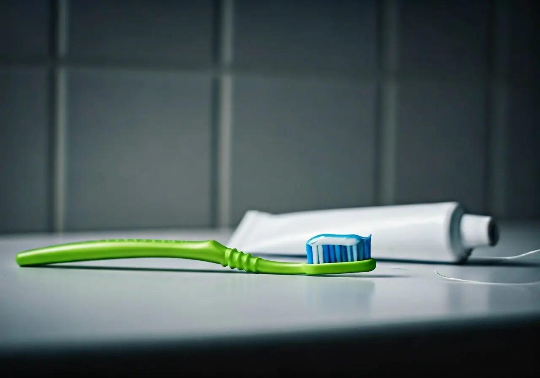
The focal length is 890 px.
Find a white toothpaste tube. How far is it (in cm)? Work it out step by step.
Position in the image: (378, 223)
Edge pixels: (233, 232), (497, 232)
Apparent size = 497 - 233 = 264 px
Real size ~ 15.1 cm
Distance = focal length * real size / apparent size = 890 * 15.1 / 264 = 50.9 cm
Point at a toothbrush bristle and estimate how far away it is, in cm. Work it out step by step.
Position in the image: (338, 248)
Edge pixels: (306, 250), (370, 247)
Apparent size = sqrt((370 - 306)**2 + (250 - 247)**2) = 64 px
Real size ~ 3.3 cm
Distance = focal length * real size / apparent size = 890 * 3.3 / 64 = 45.9 cm
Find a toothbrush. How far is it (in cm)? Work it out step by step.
Position in the image: (215, 252)
Edge pixels: (20, 252), (374, 260)
Apparent size = sqrt((374 - 20)**2 + (260 - 252)**2) = 354 px
Real size ~ 18.3 cm
Distance = focal length * real size / apparent size = 890 * 18.3 / 354 = 46.0 cm
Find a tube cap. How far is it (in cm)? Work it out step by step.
Position in the image: (478, 231)
Edge pixels: (459, 226), (498, 236)
Apparent size = sqrt((498 - 459)**2 + (236 - 226)**2) = 40 px
Real size ~ 2.2 cm
Distance = focal length * real size / apparent size = 890 * 2.2 / 40 = 49.0 cm
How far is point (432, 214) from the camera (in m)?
0.50
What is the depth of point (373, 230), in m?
0.51
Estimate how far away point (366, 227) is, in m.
0.51
